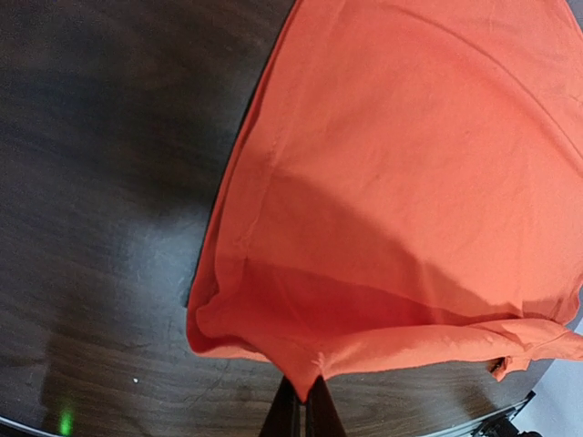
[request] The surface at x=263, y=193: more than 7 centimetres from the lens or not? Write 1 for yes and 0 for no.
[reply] 1
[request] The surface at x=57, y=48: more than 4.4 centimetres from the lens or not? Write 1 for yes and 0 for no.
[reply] 1
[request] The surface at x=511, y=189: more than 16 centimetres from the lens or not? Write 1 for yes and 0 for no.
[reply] 1
